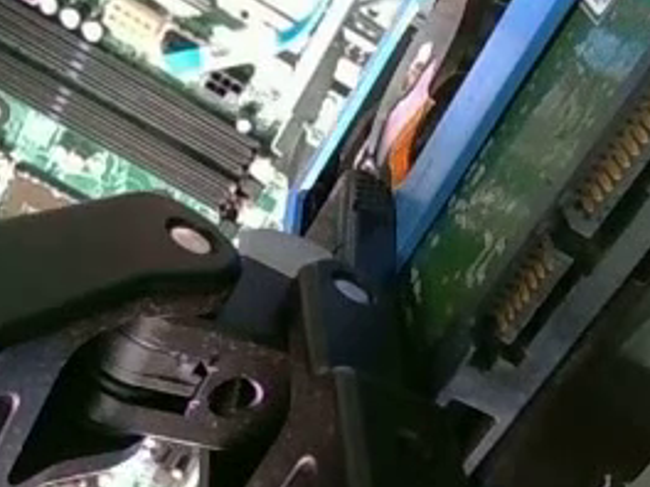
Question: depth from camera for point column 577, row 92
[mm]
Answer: roughly 114 millimetres

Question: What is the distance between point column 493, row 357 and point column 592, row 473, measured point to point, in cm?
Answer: roughly 1.9 centimetres

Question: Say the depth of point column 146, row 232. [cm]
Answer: roughly 11.1 centimetres

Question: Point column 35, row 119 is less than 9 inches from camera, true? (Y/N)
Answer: N

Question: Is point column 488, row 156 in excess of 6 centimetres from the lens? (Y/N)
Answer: Y

